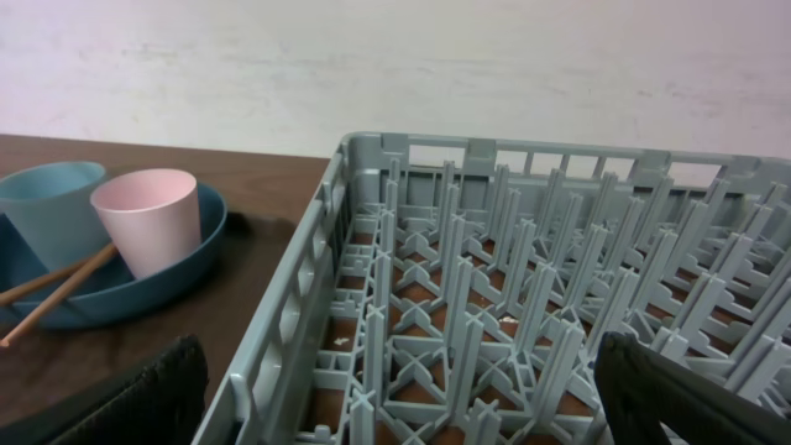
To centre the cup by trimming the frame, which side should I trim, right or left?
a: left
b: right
b: right

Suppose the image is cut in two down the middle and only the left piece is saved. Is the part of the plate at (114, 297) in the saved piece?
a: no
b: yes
b: yes

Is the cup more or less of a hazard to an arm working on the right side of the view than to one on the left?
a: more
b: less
b: less

